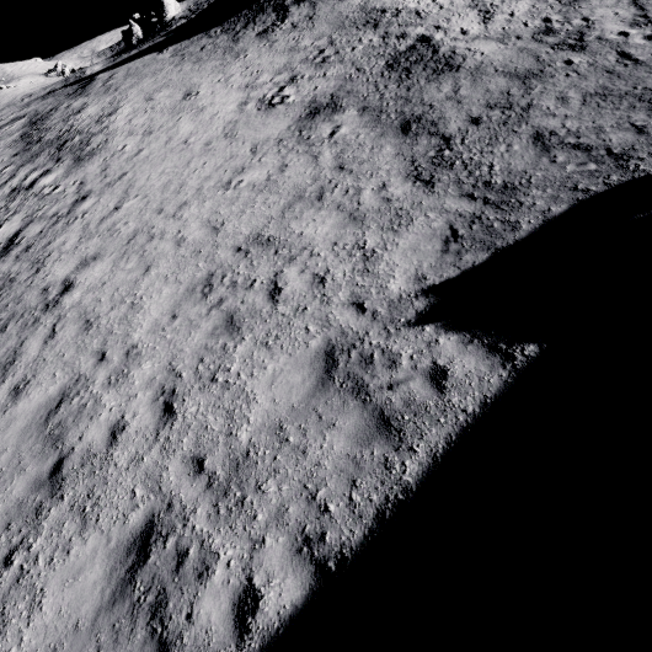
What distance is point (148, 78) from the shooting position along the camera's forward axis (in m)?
24.1

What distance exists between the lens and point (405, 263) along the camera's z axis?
8475mm

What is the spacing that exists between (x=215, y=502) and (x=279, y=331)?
3.41 meters

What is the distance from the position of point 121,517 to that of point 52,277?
858 cm

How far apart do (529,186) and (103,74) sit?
3316 cm

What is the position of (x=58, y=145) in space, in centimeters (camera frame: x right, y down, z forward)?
(-1310, -876, 1950)

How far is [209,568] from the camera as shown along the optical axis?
16.6ft

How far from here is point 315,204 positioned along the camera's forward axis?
10.9 meters

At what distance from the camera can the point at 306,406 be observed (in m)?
6.56

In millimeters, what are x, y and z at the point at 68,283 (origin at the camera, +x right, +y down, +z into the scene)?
(-7274, -1166, 11057)

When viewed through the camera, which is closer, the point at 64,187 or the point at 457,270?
the point at 457,270

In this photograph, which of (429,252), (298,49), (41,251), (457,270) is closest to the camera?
(457,270)

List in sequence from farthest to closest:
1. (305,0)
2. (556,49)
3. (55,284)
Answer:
(305,0)
(556,49)
(55,284)

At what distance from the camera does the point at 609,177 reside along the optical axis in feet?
28.0

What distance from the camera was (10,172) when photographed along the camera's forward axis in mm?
18452

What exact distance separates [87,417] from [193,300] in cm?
333

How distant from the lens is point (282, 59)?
20321mm

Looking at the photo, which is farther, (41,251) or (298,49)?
(298,49)

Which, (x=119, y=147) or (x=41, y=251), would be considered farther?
(x=119, y=147)

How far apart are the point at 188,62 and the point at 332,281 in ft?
75.5

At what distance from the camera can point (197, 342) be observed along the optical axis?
27.2ft

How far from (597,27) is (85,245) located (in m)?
18.6

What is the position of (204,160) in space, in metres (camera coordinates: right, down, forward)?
(-4.38, -5.93, 14.47)
